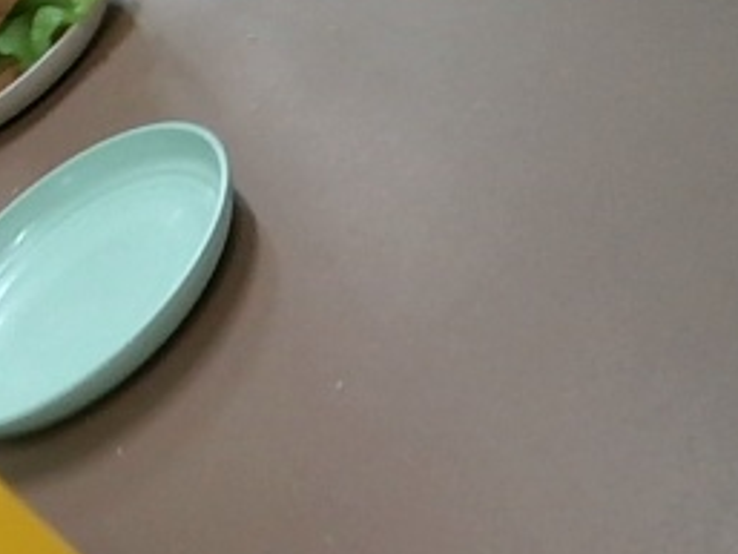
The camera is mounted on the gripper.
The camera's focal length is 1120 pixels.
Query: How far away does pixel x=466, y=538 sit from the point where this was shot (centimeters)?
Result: Its depth is about 33.6 centimeters.
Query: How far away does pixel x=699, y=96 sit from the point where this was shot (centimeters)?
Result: Its depth is about 43.5 centimeters.
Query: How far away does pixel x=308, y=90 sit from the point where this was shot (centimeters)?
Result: Its depth is about 58.4 centimeters.
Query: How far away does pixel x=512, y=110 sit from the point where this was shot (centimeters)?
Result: Its depth is about 48.5 centimeters.
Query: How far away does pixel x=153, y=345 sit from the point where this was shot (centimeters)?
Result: Its depth is about 46.8 centimeters.
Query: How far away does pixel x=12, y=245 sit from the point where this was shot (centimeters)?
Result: Its depth is about 60.0 centimeters.
